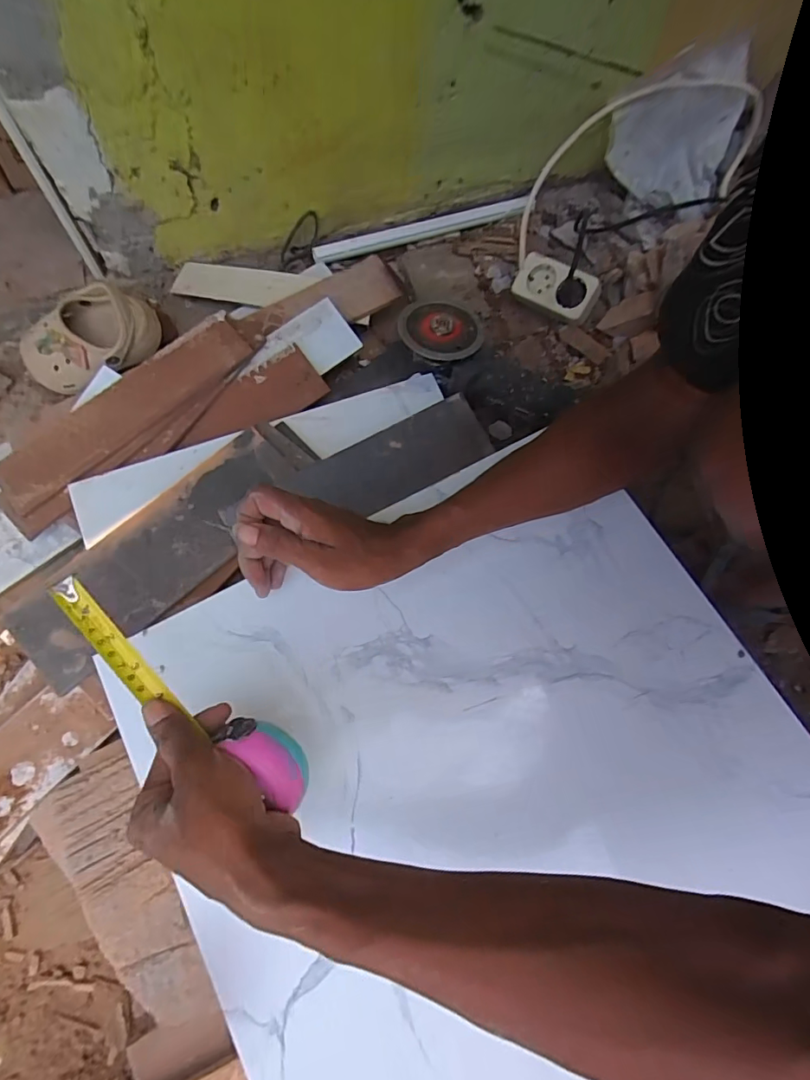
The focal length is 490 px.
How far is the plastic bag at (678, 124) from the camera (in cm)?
65.4
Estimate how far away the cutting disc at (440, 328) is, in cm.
57.2
